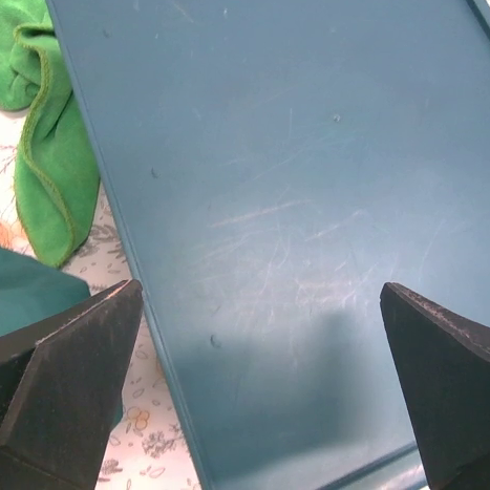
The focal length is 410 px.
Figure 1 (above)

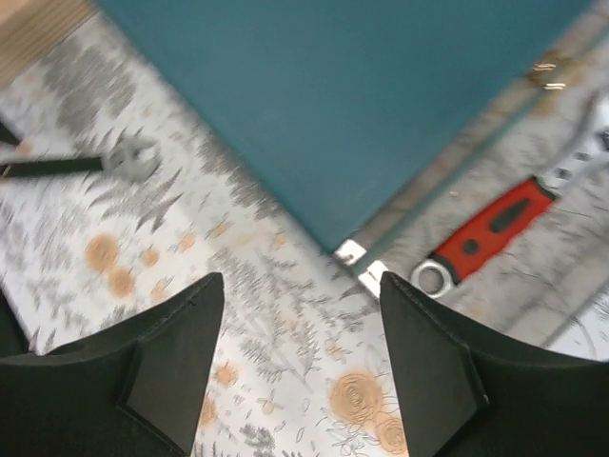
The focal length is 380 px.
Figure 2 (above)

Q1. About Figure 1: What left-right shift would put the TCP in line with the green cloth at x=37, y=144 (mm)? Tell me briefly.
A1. 180mm left, approximately.

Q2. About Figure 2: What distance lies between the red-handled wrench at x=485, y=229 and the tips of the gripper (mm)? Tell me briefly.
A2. Approximately 208mm.

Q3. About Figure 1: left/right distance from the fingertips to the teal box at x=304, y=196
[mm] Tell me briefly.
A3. Estimate: 20mm right.

